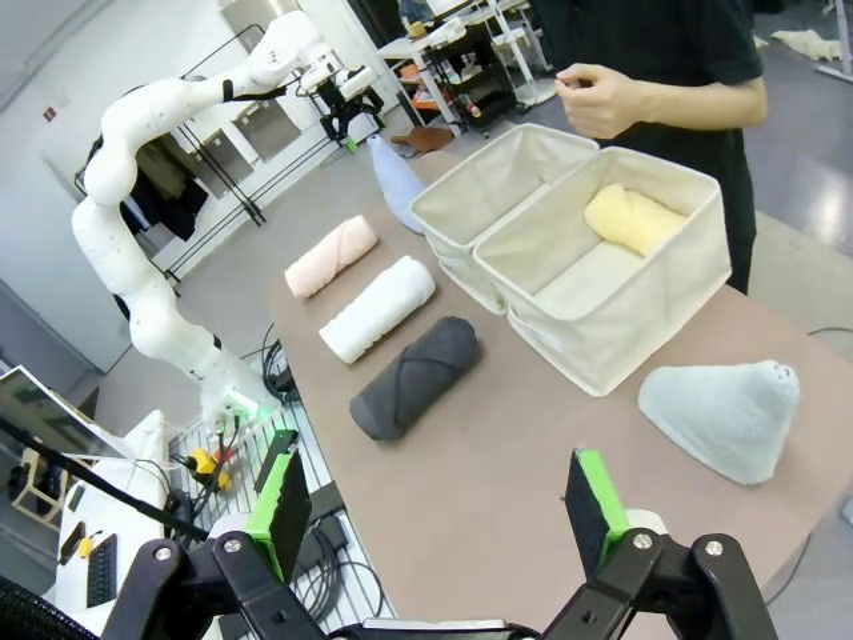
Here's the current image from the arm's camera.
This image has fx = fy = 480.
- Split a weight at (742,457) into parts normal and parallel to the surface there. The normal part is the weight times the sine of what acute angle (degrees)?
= 1
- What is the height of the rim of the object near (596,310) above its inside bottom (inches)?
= 5.5
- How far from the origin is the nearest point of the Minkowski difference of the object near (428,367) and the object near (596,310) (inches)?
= 2.0
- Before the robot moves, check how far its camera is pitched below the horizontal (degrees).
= 39
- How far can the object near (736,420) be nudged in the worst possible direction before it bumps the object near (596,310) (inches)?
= 1.5
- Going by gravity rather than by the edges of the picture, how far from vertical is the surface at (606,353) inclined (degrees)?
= 1
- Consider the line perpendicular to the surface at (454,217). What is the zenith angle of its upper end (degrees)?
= 88
